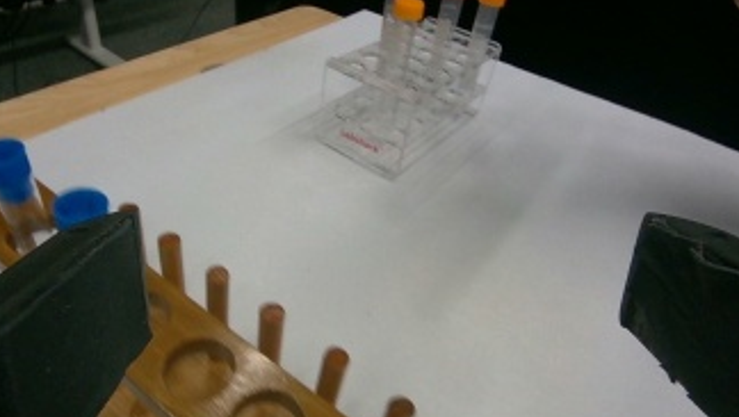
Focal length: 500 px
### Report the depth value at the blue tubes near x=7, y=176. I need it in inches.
about 6.4 in

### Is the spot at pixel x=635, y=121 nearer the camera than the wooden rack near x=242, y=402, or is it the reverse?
the wooden rack near x=242, y=402

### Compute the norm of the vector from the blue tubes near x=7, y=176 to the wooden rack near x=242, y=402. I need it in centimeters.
about 11.1 cm

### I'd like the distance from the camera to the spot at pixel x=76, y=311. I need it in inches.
about 2.5 in

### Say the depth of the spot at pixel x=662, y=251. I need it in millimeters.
about 78 mm

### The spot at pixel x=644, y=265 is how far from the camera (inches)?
about 3.2 in

